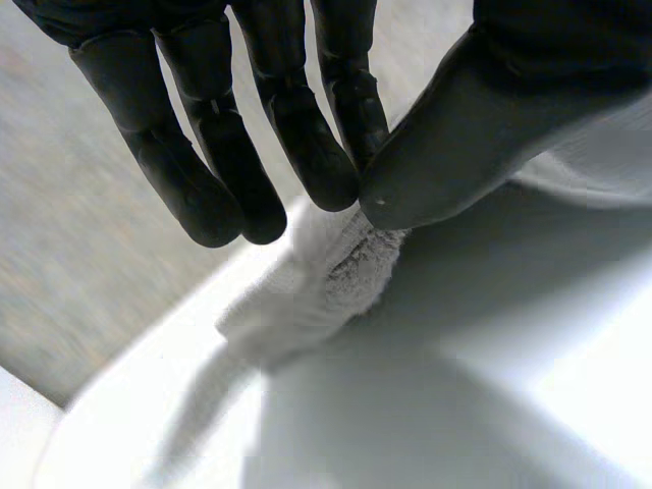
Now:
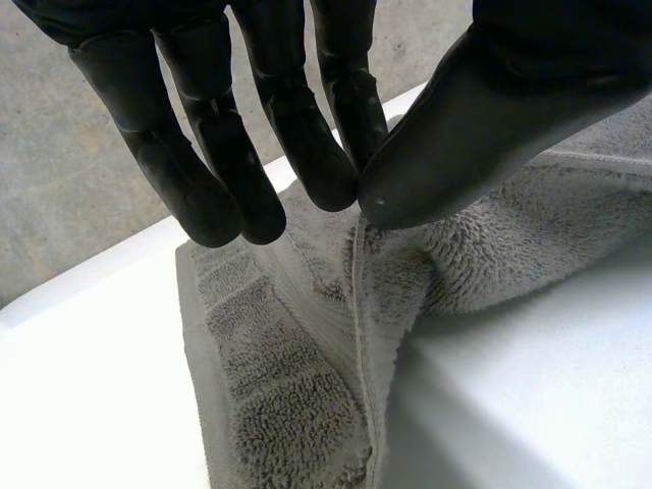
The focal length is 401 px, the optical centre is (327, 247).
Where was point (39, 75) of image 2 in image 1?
[66, 187]
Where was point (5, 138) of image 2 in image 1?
[47, 249]
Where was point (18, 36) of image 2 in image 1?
[45, 158]
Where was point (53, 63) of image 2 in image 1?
[76, 174]
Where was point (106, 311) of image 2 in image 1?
[166, 389]
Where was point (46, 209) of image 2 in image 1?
[92, 304]
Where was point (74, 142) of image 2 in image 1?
[106, 238]
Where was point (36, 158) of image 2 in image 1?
[76, 260]
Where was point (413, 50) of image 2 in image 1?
[393, 78]
